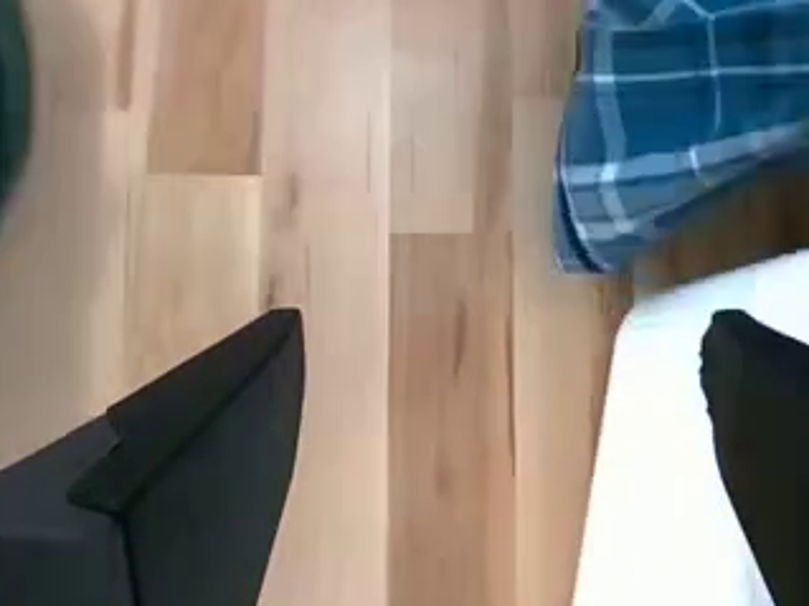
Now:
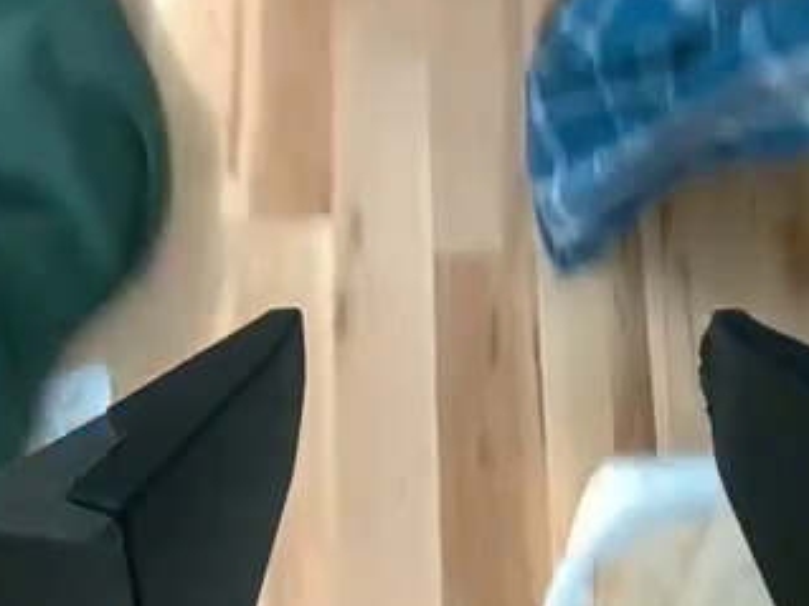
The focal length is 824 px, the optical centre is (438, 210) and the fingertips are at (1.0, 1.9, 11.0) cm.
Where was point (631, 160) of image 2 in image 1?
[742, 155]
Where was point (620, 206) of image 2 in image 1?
[682, 206]
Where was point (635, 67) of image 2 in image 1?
[767, 37]
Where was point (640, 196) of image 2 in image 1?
[709, 194]
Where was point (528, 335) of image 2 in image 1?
[501, 336]
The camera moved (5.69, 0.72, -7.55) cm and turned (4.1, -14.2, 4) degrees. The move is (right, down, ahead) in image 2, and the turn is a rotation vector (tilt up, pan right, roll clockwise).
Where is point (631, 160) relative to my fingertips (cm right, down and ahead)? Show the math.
Match in image 1: (742, 155)
Lens distortion: small
Without the rotation = (742, 155) rotated by (-4.1, 14.2, -4) degrees = (998, 179)
Parallax in x = 998 - 631 = 367 px
Pixels from centre = 998 - 438 = 560 px
Depth = (focal length * move right - pixels from centre * move ahead) / parallax = (824 * 5.69 - 560 * (-7.55)) / 367 = (4688.56 - (-4228)) / 367 = 8916.56 / 367 = 24.3 cm
Right of the camera = (x - centre x) * depth / focal length = (631 - 438) * 24.3 / 824 = 5.7 cm
Down from the camera = (y - centre y) * depth / focal length = (160 - 210) * 24.3 / 824 = -1.5 cm
From the fingertips = (right, down, depth) - fingertips = (5.7, -1.5, 24.3) - (1.0, 1.9, 11.0) = (4.7, -3.4, 13.3) cm
Between the fingers? no
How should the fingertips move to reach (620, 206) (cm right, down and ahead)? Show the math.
Match in image 1: (682, 206)
Lens distortion: small
Without the rotation = (682, 206) rotated by (-4.1, 14.2, -4) degrees = (929, 242)
Parallax in x = 929 - 620 = 309 px
Pixels from centre = 929 - 438 = 491 px
Depth = (focal length * move right - pixels from centre * move ahead) / parallax = (824 * 5.69 - 491 * (-7.55)) / 309 = (4688.56 - (-3707.05)) / 309 = 8395.61 / 309 = 27.2 cm
Right of the camera = (x - centre x) * depth / focal length = (620 - 438) * 27.2 / 824 = 6.0 cm
Down from the camera = (y - centre y) * depth / focal length = (206 - 210) * 27.2 / 824 = -0.1 cm
From the fingertips = (right, down, depth) - fingertips = (6.0, -0.1, 27.2) - (1.0, 1.9, 11.0) = (5.0, -2.0, 16.2) cm
Between the fingers? no
